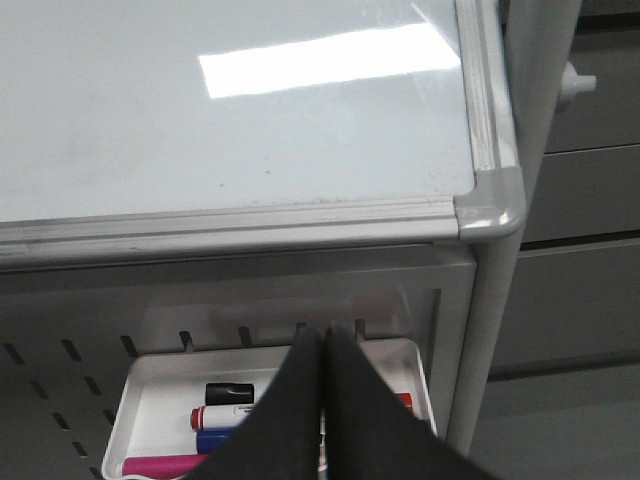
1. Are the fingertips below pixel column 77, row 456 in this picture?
no
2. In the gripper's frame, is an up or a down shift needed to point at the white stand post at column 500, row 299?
down
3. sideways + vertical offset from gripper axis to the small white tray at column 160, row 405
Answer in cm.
left: 11.0 cm, down: 15.9 cm
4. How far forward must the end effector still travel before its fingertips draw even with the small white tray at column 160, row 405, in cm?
17.6 cm
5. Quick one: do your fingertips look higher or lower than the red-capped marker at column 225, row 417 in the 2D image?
higher
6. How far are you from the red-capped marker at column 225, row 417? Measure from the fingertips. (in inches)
8.8 in
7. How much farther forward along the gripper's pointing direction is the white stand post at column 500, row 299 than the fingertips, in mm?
161 mm
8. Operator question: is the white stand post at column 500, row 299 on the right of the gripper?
yes
